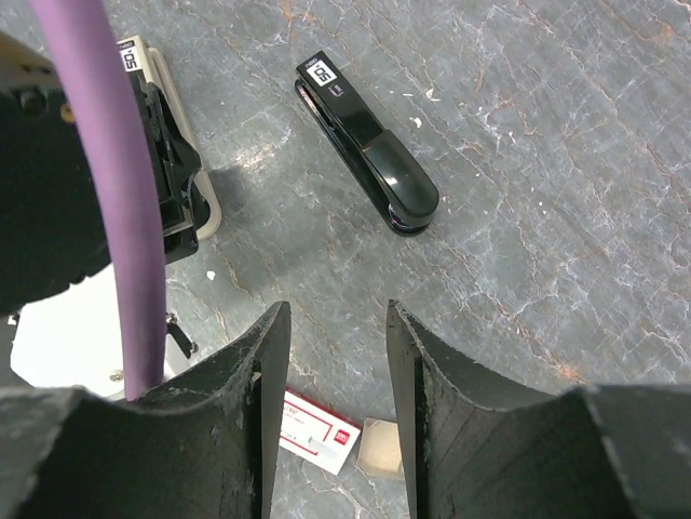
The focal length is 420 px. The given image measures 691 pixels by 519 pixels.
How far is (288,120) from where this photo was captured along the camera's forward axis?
0.34 m

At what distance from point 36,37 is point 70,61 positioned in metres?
0.38

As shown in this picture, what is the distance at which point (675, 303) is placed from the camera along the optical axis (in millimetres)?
336

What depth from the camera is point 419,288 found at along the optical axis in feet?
1.09

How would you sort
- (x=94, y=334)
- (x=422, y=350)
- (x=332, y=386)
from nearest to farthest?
(x=422, y=350), (x=94, y=334), (x=332, y=386)

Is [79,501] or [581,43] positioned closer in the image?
[79,501]

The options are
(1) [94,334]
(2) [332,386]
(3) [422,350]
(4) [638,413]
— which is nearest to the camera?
(4) [638,413]

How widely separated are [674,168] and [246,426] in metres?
0.40

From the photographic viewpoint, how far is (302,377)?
0.33 meters

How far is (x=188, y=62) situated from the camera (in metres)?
0.33

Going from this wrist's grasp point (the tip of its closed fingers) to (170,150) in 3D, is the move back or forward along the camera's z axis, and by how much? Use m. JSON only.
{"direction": "forward", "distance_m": 0.070}

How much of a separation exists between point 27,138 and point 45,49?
33.2 centimetres

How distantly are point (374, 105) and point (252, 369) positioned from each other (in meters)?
0.29

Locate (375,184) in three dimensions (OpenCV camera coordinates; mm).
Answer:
(24, -58, 326)

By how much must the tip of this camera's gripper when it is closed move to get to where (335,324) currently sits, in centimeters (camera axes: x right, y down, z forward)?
(-0.4, 3.3, 18.3)

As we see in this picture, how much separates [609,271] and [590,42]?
7.32 inches

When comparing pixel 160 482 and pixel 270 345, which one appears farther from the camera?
pixel 270 345

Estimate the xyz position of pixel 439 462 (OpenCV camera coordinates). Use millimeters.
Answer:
(17, 36, 74)

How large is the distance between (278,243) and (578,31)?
29.6 centimetres

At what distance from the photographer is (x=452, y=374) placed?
0.09 metres

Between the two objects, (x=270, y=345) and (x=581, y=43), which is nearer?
(x=270, y=345)

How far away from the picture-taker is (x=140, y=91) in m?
0.21

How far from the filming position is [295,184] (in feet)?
1.09

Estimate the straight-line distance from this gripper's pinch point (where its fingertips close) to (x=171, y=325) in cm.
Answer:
8.7

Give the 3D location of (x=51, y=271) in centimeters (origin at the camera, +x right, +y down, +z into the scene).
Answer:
(-7.1, 0.3, 10.2)

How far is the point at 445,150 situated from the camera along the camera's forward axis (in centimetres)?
33.6

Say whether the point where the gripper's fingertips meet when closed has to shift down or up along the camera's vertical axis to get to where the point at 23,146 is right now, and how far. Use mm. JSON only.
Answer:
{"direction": "up", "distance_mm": 41}
